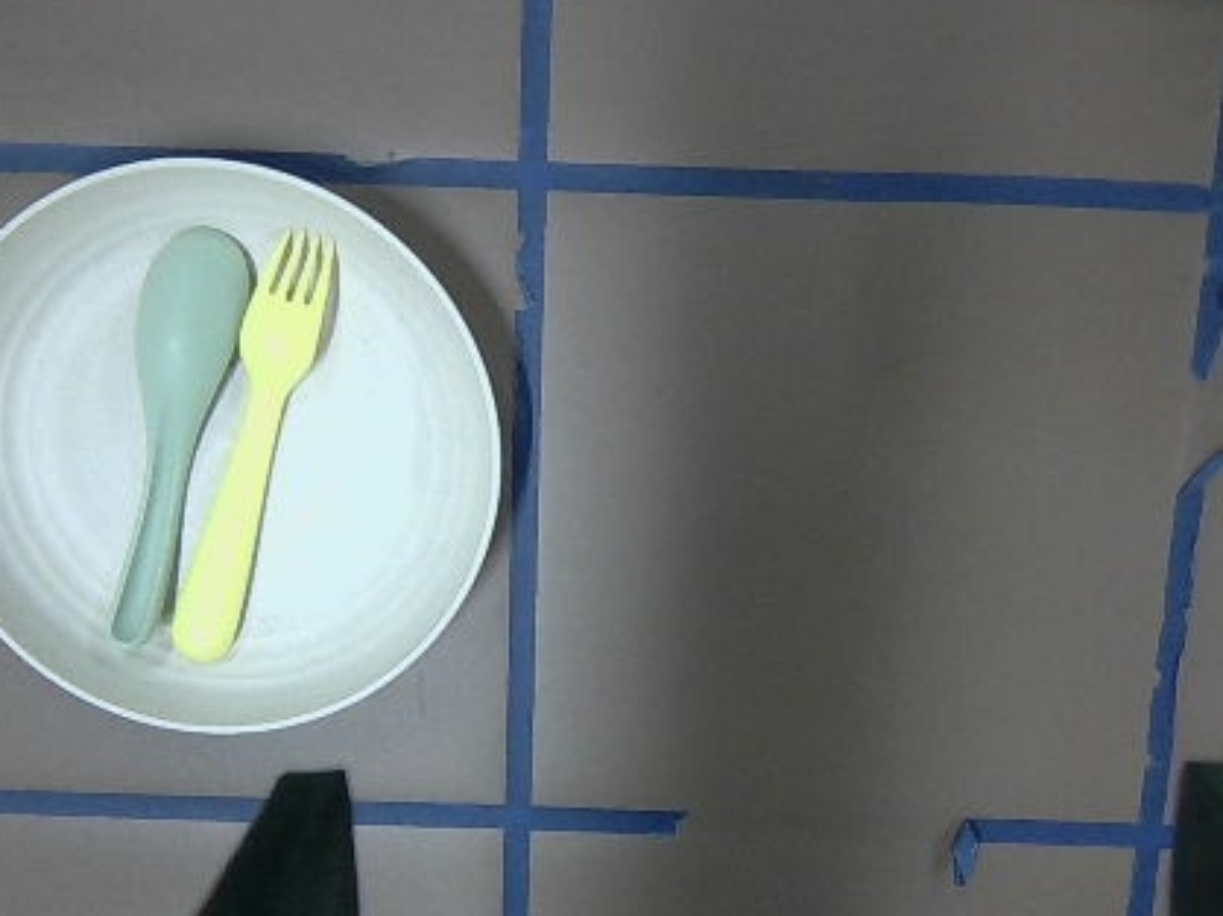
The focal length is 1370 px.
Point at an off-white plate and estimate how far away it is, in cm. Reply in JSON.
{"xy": [30, 417], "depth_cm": 48.0}
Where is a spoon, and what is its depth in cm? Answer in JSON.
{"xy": [191, 299], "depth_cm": 46.2}
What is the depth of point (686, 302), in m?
0.478
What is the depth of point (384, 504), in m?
0.492
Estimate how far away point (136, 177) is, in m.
0.448
